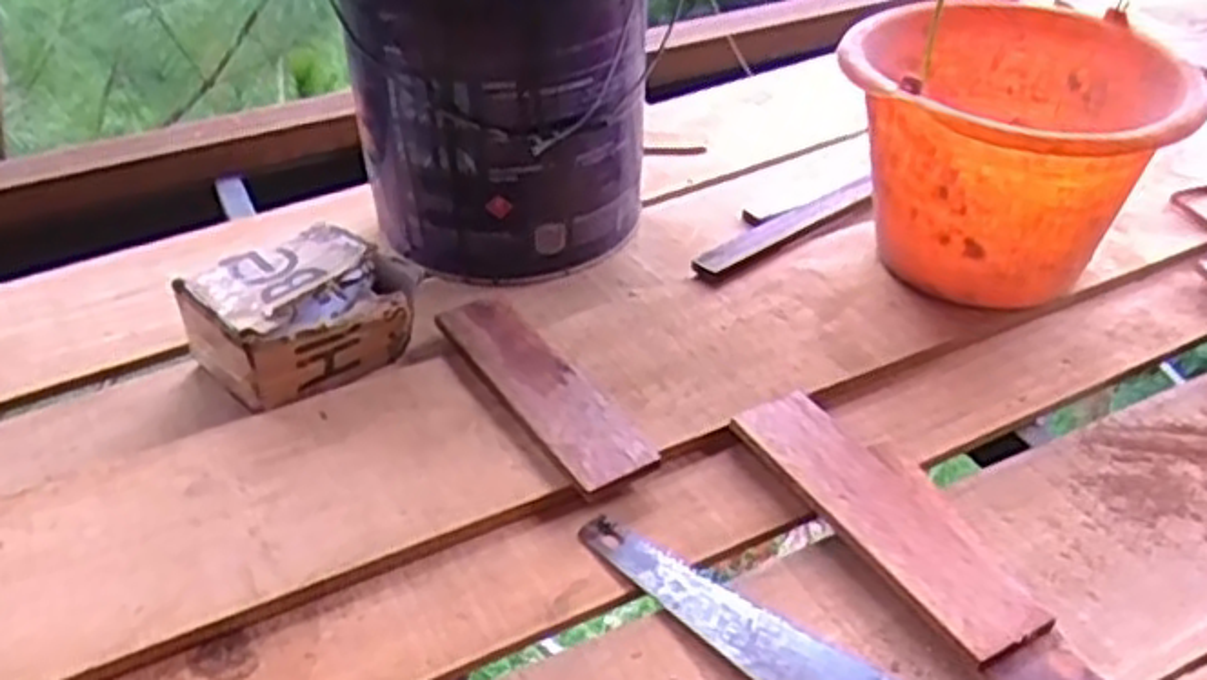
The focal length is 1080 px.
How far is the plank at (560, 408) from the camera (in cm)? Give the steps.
Edges: (470, 301), (626, 478)
Physical size ≈ 19.2 cm
Size in pixels = √((626 − 470)² + (478 − 301)²) = 236 px
Depth = focal length × physical size / size in pixels = 1080 × 19.2 / 236 = 87.9 cm
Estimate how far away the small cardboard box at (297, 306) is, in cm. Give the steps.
Edges: (191, 354), (421, 271)
Physical size ≈ 20.4 cm
Size in pixels = √((421 − 191)² + (354 − 271)²) = 245 px
Depth = focal length × physical size / size in pixels = 1080 × 20.4 / 245 = 89.9 cm
